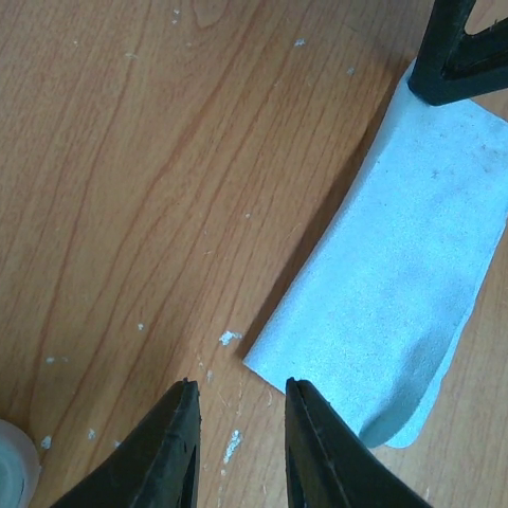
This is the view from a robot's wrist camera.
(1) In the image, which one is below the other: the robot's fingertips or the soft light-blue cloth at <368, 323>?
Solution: the robot's fingertips
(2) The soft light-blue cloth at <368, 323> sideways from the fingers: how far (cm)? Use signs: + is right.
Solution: +4.5
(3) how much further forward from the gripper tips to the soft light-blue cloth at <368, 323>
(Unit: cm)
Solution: 5.3
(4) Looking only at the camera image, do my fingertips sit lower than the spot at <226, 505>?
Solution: no
